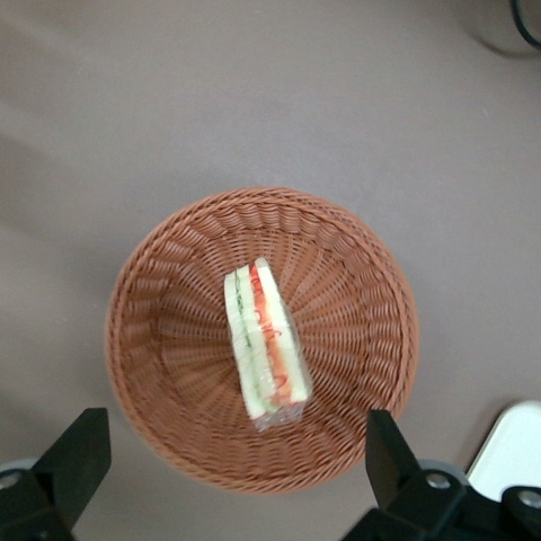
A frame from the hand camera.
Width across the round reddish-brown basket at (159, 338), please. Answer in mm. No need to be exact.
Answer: 289 millimetres
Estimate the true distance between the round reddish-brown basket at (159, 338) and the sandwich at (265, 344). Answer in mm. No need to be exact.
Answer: 142 millimetres
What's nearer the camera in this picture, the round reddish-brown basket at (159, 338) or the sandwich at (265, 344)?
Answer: the sandwich
